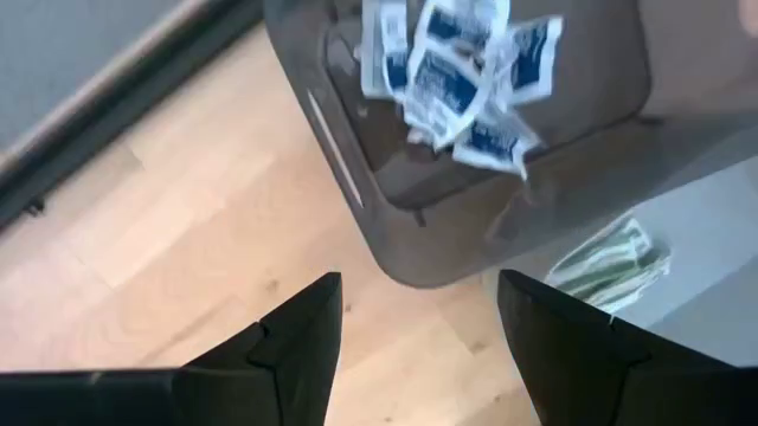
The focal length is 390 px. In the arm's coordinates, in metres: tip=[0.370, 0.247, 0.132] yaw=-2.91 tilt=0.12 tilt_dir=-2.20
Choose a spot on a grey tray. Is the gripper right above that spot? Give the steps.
Grey tray: at (711, 237)
Going straight down, the gripper lands at: (380, 189)
Error right in the picture ≈ 0.226 m
Error up in the picture ≈ -0.037 m
Picture right, in the arm's axes = (cos(yaw), sin(yaw)) = (cos(-2.91), sin(-2.91)) = (-0.973, -0.230)
Picture up, in the arm's axes = (-sin(yaw), cos(yaw)) = (0.230, -0.973)
Move = error right · picture right + error up · picture up = 0.226 · (-0.973, -0.230) + (-0.037) · (0.230, -0.973) = (-0.228, -0.016) m
New position = tip + move = (0.370, 0.247) + (-0.228, -0.016) = (0.142, 0.231) m
Distance to move = √((-0.228)² + (-0.016)²) = 0.229 m
Lined up (within 0.02 m)? 0.229 ≥ 0.02, so no
